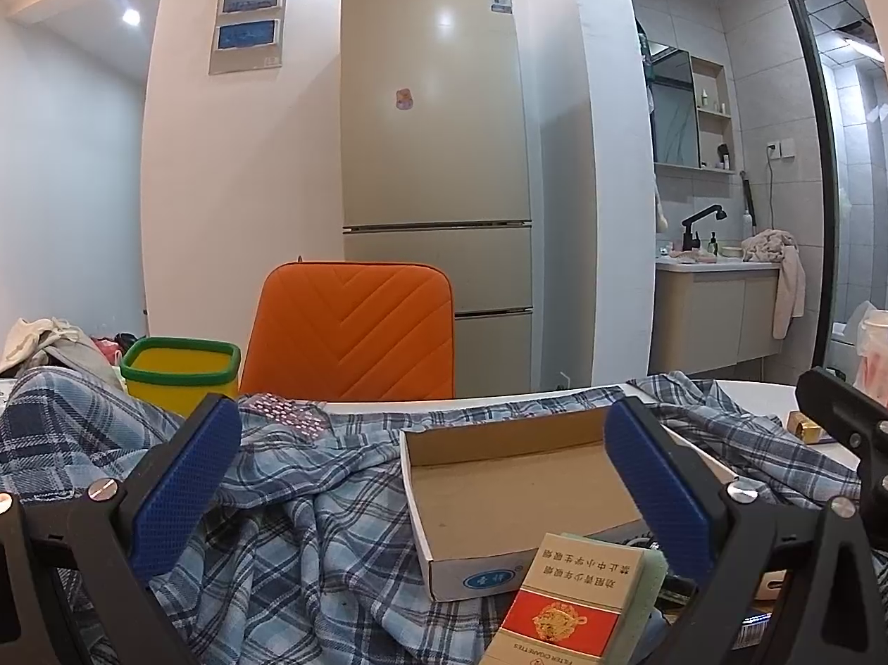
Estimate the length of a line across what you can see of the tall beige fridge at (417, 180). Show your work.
Real span ≈ 50.9 cm
Edge pixels: (343, 183), (527, 178)
Span in the image = √((527 − 343)² + (183 − 178)²) = 184 px
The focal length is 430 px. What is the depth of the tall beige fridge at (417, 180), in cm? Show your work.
Depth = focal length × real span / span in the image = 430 × 50.9 / 184 = 119.0 cm
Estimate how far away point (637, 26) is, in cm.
128.8
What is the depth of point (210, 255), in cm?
159.5
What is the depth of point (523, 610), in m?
0.159
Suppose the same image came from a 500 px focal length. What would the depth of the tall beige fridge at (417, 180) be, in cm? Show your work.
Depth = focal length × real span / span in the image = 500 × 50.9 / 184 = 138.3 cm
